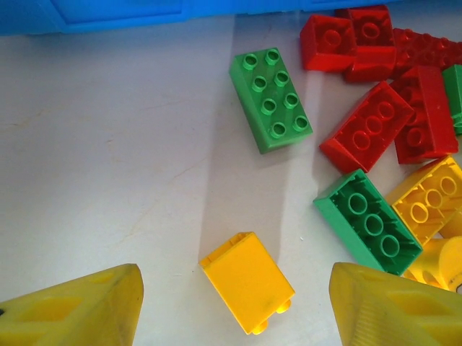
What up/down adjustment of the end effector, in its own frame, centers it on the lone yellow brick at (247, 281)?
Down 36mm.
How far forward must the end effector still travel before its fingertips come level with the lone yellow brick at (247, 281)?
33mm.
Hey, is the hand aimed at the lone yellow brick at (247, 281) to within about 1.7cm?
No.
